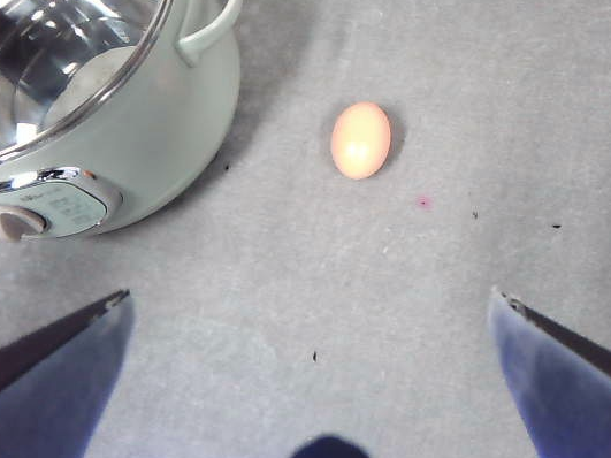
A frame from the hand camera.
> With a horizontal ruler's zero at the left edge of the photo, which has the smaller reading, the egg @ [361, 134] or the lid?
the lid
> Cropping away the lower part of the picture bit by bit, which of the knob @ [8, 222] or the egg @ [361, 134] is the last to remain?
the egg
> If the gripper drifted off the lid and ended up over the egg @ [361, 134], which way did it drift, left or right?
right
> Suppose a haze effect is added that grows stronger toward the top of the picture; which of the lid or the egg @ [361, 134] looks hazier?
the lid
